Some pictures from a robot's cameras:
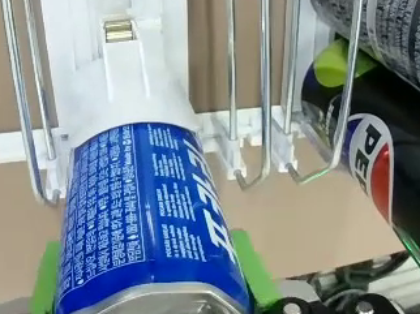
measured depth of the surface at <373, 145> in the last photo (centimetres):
17.4
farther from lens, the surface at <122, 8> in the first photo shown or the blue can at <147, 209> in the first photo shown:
surface at <122, 8> in the first photo shown
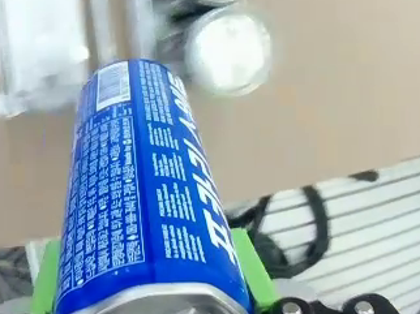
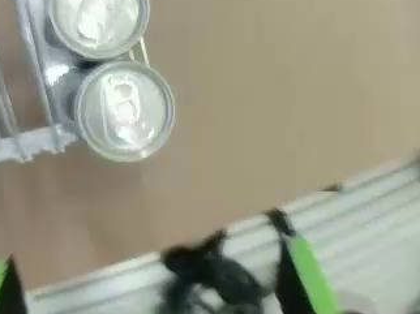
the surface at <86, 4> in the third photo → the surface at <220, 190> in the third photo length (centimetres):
25.0
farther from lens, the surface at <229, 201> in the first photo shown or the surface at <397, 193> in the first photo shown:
surface at <229, 201> in the first photo shown
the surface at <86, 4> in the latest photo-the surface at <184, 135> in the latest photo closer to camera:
surface at <86, 4> in the latest photo
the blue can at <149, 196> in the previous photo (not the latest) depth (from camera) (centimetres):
12.6
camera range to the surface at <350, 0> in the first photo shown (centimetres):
17.5
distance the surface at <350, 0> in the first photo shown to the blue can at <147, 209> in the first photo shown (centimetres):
11.6
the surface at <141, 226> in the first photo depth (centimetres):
11.5
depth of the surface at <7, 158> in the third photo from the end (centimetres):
23.0
